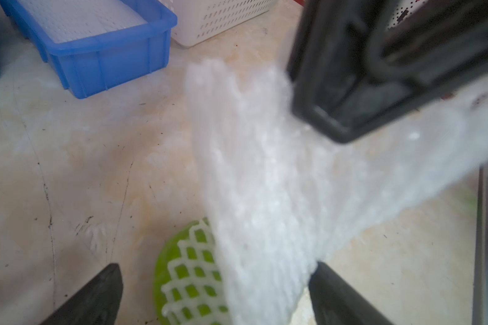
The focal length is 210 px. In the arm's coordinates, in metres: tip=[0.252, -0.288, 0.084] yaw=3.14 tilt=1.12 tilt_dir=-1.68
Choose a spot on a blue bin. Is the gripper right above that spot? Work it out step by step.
Blue bin: pixel (98, 62)
Where the gripper would land: (194, 292)
Error right in the image ≈ -0.109 m
Error up in the image ≈ 0.175 m
Image right, in the arm's axes = (cos(yaw), sin(yaw)) = (cos(3.14), sin(3.14)) = (-1.000, 0.002)
Image up, in the arm's axes = (-sin(yaw), cos(yaw)) = (-0.002, -1.000)
Move = error right · image right + error up · image up = -0.109 · (-1.000, 0.002) + 0.175 · (-0.002, -1.000) = (0.109, -0.175) m
New position = tip + move = (0.252, -0.288) + (0.109, -0.175) = (0.361, -0.463) m
Length of the move = √(0.109² + (-0.175)²) = 0.206 m
Lined up (within 0.02 m)? 0.206 ≥ 0.02, so no
